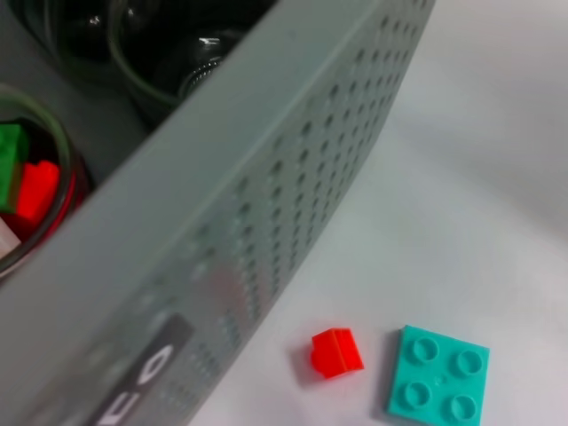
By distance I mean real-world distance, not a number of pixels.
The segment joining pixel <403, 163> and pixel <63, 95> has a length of 6.0 in.
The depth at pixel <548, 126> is 9.7 in.
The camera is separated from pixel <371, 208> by 9.0 in.
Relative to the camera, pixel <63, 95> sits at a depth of 9.5 in.
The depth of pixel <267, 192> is 4.0 in.
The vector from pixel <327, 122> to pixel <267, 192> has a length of 0.9 in.
